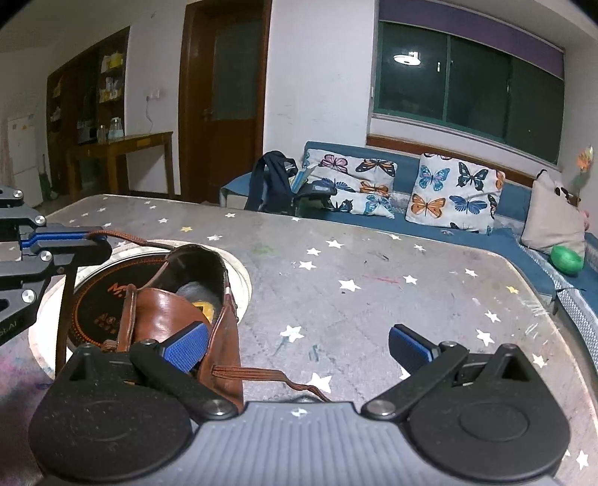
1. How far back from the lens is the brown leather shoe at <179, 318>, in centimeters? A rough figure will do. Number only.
17
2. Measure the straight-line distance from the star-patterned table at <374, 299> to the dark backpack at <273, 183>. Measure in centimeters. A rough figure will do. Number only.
103
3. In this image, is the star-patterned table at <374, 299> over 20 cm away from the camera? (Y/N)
Y
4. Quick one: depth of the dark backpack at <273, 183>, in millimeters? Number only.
1265
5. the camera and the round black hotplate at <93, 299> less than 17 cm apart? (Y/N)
N
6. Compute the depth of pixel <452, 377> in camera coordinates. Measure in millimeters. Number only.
71
